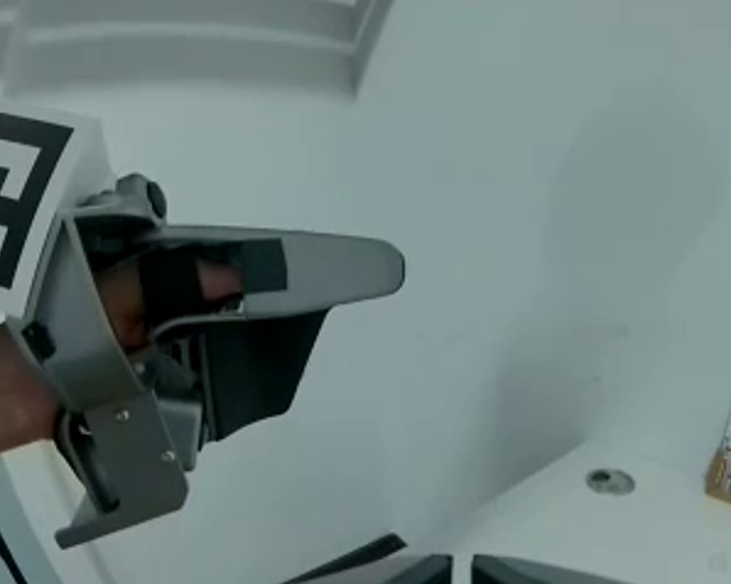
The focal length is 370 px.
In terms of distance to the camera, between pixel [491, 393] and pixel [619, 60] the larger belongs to pixel [491, 393].
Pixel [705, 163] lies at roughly 0.314 m from the camera.
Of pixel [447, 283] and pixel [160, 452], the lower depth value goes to pixel [160, 452].
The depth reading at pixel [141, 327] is 0.133 m.
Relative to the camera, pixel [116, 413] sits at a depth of 0.117 m.
